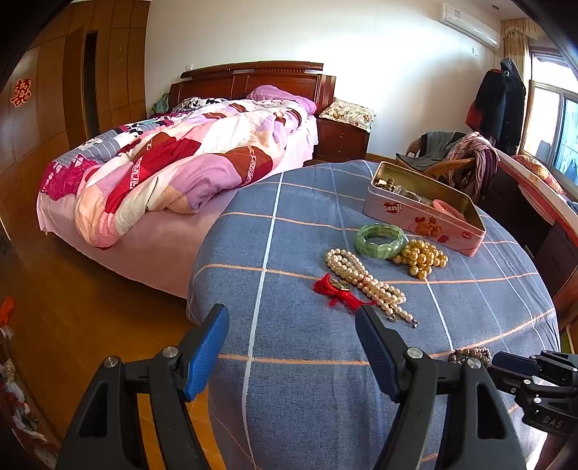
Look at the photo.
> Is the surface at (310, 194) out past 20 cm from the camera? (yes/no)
Yes.
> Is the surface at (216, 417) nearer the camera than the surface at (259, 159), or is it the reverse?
The surface at (216, 417).
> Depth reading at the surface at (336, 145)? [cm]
Roughly 202.0 cm.
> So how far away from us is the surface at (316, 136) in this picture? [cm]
Roughly 191.9 cm.
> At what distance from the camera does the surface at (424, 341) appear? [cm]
Roughly 16.3 cm.
